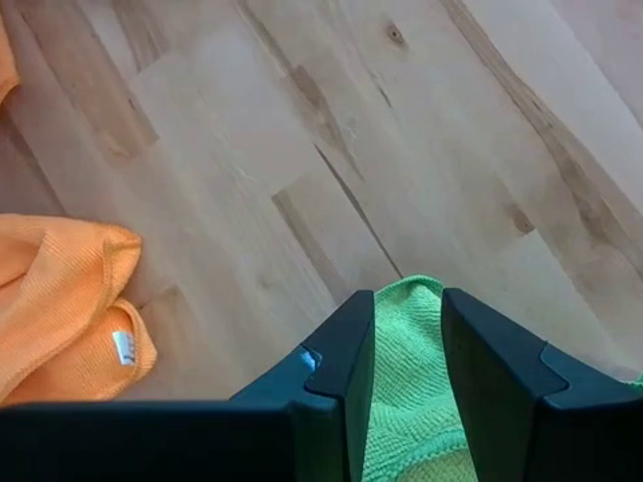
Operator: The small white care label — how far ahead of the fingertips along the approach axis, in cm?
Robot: 13.6 centimetres.
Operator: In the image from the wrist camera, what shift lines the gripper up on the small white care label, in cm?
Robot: Left: 16.8 centimetres and down: 10.1 centimetres.
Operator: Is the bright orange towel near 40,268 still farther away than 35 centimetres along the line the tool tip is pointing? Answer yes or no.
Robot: No.
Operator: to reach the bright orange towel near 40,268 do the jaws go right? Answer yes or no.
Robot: No.
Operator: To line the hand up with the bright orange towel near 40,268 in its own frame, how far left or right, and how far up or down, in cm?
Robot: Left: 21.5 centimetres and down: 5.4 centimetres.
